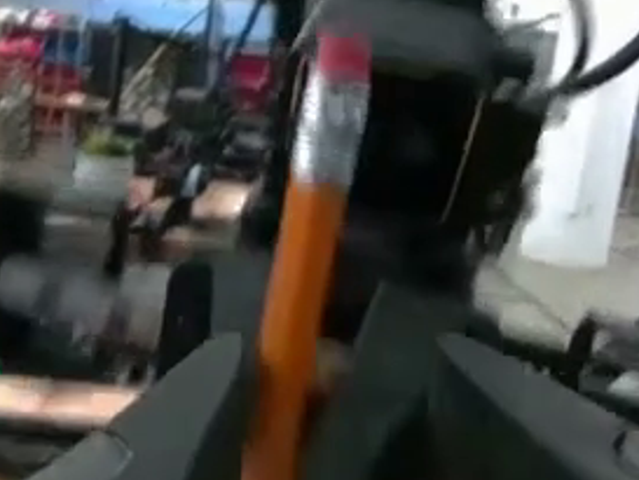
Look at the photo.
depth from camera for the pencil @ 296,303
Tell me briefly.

Around 4.6 inches.

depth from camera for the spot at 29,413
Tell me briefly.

Around 25.6 inches.

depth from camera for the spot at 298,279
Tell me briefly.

Around 4.6 inches.

